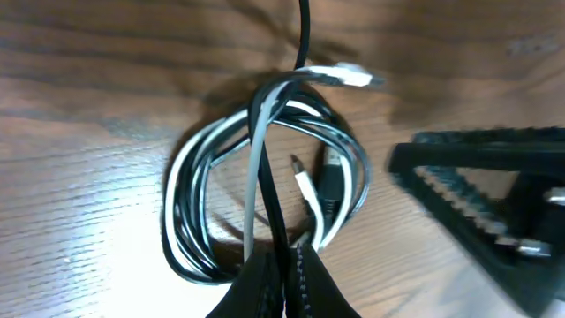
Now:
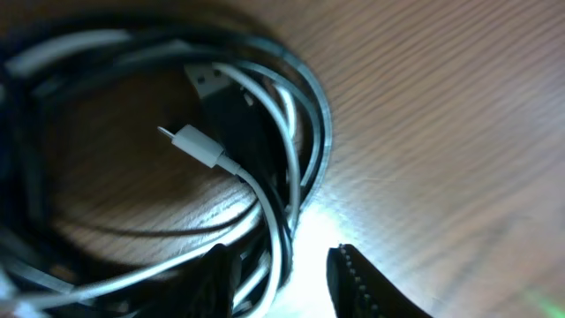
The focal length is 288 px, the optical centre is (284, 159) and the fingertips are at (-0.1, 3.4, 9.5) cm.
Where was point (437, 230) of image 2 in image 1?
[387, 283]
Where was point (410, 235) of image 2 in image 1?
[375, 281]
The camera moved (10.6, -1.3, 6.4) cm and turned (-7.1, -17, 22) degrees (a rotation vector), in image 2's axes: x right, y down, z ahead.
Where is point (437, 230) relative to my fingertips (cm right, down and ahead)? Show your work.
In image 1: (387, 283)
Lens distortion: small
With the camera's turn undone = (387, 283) rotated by (7.1, 17, -22) degrees = (531, 191)
Disparity in x = 531 - 437 = 94 px
Pixels from centre = 531 - 284 = 247 px
Depth = (focal length · move right - pixels from centre · move ahead) / disparity = (288 · 10.6 - 247 · 6.4) / 94 = (3052.8 - 1580.8) / 94 = 1472 / 94 = 15.7 cm
Right of the camera = (x - centre x) · depth / focal length = (437 - 284) · 15.7 / 288 = 8.3 cm
Down from the camera = (y - centre y) · depth / focal length = (230 - 159) · 15.7 / 288 = 3.9 cm
Offset = (right, down, depth) - fingertips = (8.3, 3.9, 15.7) - (-0.1, 3.4, 9.5) = (8.4, 0.5, 6.2) cm
Would closing now pinch that exact spot? no
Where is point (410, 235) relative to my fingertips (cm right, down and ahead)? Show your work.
In image 1: (375, 281)
Lens distortion: small
With the camera's turn undone = (375, 281) rotated by (7.1, 17, -22) degrees = (515, 193)
Disparity in x = 515 - 410 = 105 px
Pixels from centre = 515 - 284 = 231 px
Depth = (focal length · move right - pixels from centre · move ahead) / disparity = (288 · 10.6 - 231 · 6.4) / 105 = (3052.8 - 1478.4) / 105 = 1574.4 / 105 = 15.0 cm
Right of the camera = (x - centre x) · depth / focal length = (410 - 284) · 15.0 / 288 = 6.6 cm
Down from the camera = (y - centre y) · depth / focal length = (235 - 159) · 15.0 / 288 = 4.0 cm
Offset = (right, down, depth) - fingertips = (6.6, 4.0, 15.0) - (-0.1, 3.4, 9.5) = (6.7, 0.6, 5.5) cm
Would closing now pinch that exact spot? no
